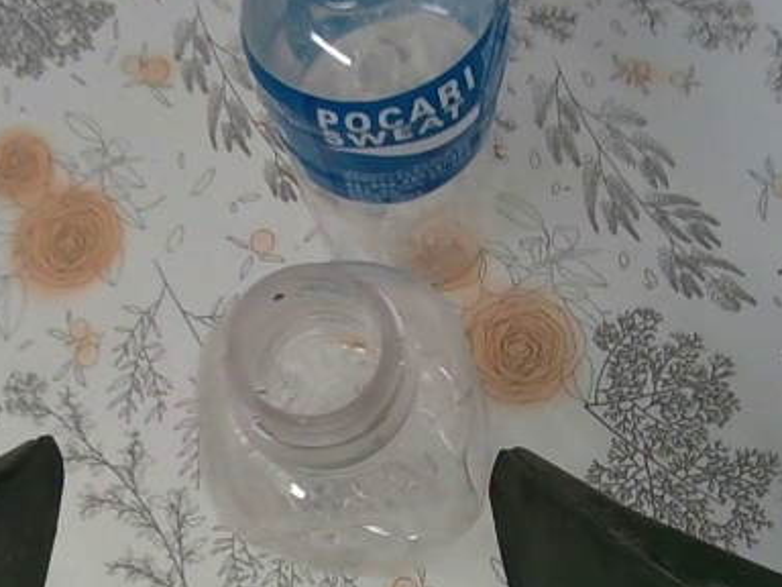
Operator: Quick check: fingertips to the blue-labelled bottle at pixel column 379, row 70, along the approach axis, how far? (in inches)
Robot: 3.0
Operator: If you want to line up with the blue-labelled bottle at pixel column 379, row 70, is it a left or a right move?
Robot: right
